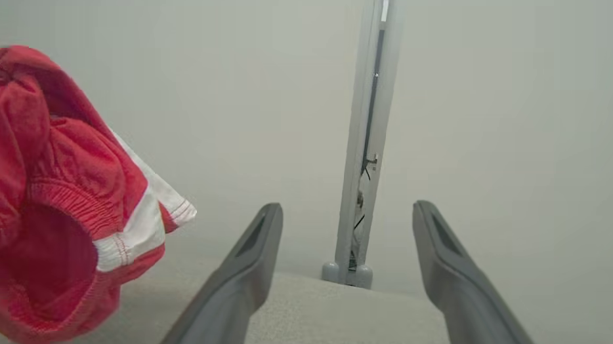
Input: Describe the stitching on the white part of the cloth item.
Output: Lines of red stitching run across the white part near its edge.
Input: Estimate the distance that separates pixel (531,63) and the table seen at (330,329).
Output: 22.0 inches
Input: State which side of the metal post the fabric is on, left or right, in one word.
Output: Left
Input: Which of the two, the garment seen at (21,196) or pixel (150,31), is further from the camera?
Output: Pixel (150,31)
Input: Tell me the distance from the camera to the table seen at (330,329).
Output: 13.3 inches
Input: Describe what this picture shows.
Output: A crumpled red and white piece of fabric is at the left on a pale surface, with two grey gripper fingers in the foreground and an upright metal post against a plain, light background.
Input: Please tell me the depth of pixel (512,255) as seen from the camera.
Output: 24.4 inches
